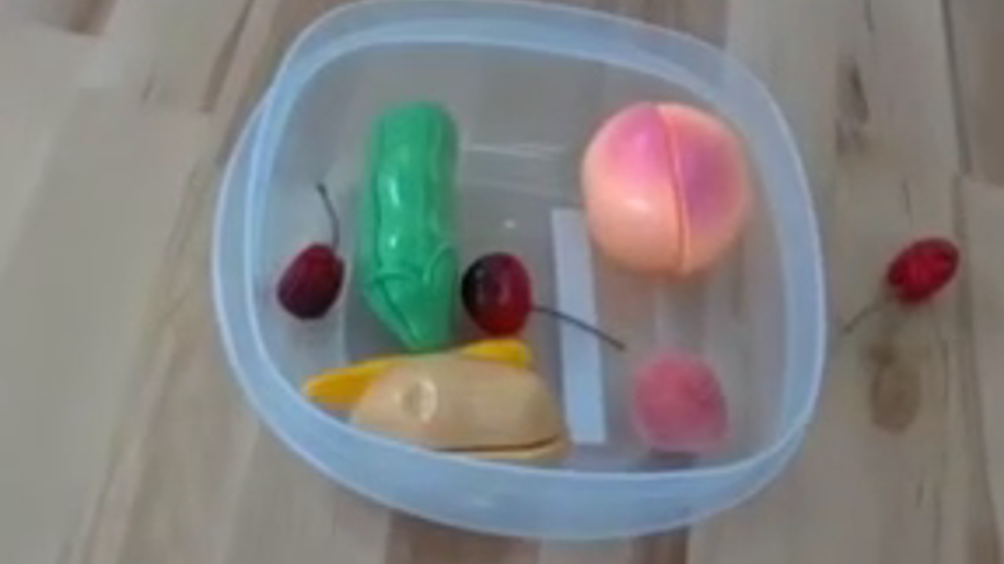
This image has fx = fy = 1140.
> Give your best guess for how wide the peach-coloured ball at column 666, row 155 is.
About 52 millimetres.
> Guess how far the green pepper at column 407, row 260 is from the lens.
About 328 millimetres.
